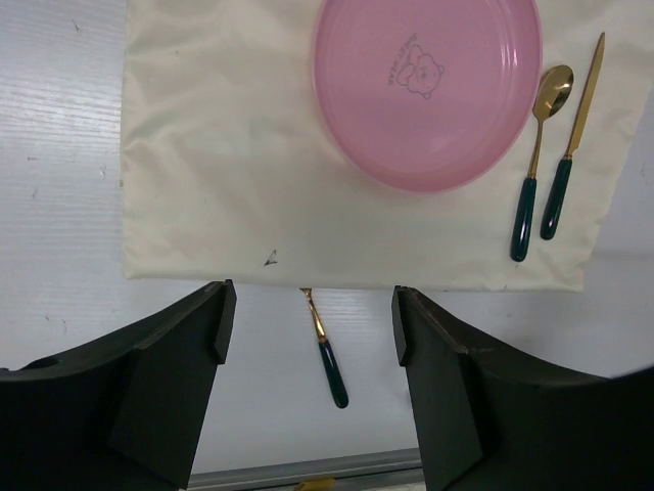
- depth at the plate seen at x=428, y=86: 33.6 centimetres
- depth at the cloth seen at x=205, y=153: 30.6 centimetres
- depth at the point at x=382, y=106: 33.1 centimetres
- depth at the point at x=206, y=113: 29.9 centimetres
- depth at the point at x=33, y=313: 31.1 centimetres
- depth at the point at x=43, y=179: 28.7 centimetres
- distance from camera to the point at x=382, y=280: 37.7 centimetres
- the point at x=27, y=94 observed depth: 27.0 centimetres
